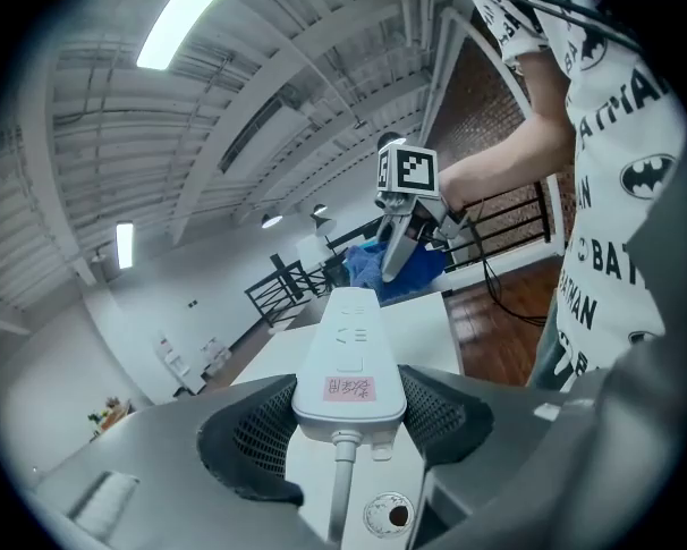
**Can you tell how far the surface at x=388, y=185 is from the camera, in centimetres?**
21.3

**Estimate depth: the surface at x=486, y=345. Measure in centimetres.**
89.8

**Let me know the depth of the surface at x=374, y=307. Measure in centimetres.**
15.7

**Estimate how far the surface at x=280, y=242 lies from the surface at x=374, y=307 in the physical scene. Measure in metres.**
5.345

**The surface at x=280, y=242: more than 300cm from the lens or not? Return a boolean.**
True

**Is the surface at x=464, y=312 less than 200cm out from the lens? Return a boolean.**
True

